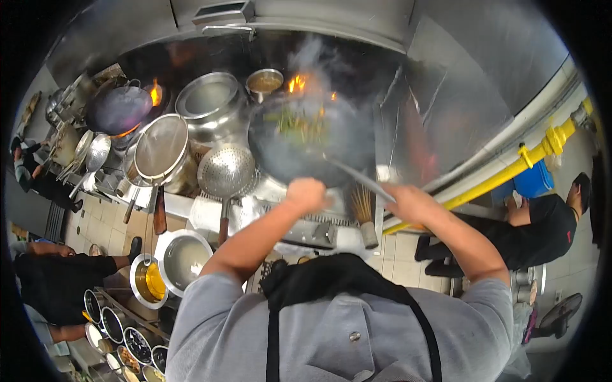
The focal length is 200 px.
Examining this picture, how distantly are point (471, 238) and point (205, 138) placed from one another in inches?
40.50

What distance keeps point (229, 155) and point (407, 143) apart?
69.4cm

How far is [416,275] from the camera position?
1354 mm

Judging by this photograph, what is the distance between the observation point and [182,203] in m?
0.669

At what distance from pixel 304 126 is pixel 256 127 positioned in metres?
0.198

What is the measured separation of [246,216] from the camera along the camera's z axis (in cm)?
60.2

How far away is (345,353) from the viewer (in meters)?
0.145

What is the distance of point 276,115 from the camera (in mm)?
658

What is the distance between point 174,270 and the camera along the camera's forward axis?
2.177 feet

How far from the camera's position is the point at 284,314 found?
7.77 inches

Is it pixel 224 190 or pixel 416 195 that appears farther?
pixel 224 190

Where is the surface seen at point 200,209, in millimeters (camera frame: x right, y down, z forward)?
(-377, 38, 631)

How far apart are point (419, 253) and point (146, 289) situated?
1.913 m

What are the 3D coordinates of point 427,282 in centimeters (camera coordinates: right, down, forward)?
(105.9, 73.1, 135.6)

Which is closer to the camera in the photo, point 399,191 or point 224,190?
point 399,191

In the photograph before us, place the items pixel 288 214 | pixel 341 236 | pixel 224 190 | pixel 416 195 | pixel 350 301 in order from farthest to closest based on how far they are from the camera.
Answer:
pixel 224 190 > pixel 341 236 > pixel 288 214 > pixel 416 195 > pixel 350 301

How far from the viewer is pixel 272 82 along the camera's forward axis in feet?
2.761

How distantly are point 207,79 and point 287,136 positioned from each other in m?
0.504

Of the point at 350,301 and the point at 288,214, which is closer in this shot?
the point at 350,301

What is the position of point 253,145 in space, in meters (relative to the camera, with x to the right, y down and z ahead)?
(-0.171, -0.174, 0.607)

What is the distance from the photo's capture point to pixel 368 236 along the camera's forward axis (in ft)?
2.044

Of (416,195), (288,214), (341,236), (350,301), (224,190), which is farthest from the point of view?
(224,190)

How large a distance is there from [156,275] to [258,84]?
1116 millimetres
